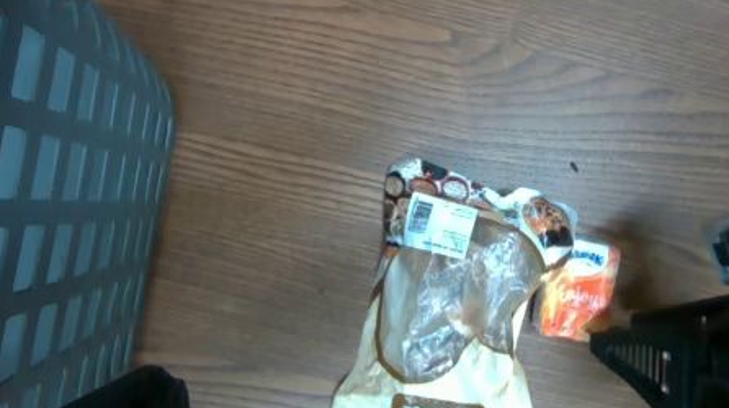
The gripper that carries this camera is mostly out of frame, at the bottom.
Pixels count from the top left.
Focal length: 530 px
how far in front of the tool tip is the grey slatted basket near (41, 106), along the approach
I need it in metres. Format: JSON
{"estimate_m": 0.131}

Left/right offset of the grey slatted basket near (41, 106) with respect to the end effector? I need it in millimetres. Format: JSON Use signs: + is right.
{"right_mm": -153}

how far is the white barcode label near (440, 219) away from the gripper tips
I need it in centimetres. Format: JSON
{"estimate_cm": 28.5}

